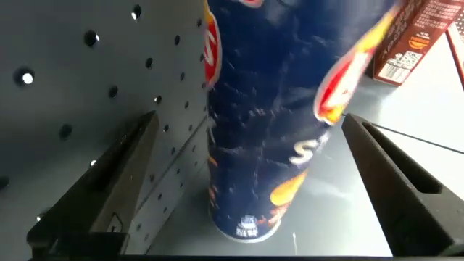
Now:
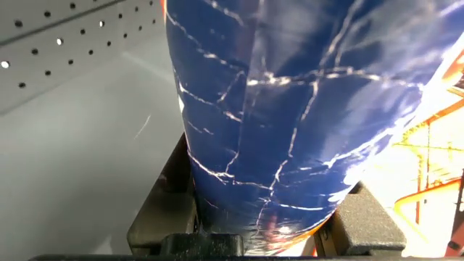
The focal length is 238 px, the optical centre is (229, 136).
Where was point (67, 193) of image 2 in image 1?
out of view
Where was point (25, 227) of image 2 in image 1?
out of view
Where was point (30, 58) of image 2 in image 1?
[157, 206]
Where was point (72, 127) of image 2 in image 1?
out of view
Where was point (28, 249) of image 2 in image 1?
out of view
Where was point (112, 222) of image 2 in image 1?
out of view
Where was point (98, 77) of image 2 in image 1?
hidden
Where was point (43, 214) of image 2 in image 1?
out of view
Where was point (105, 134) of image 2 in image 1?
out of view
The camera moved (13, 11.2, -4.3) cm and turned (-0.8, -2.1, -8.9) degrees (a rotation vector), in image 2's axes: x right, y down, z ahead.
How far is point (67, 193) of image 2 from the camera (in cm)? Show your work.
Same point in image 1: out of view, so can't triangulate
Depth by eye: about 16.9 cm
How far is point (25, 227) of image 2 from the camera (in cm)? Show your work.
Same point in image 1: out of view, so can't triangulate
Depth by eye: about 15.3 cm
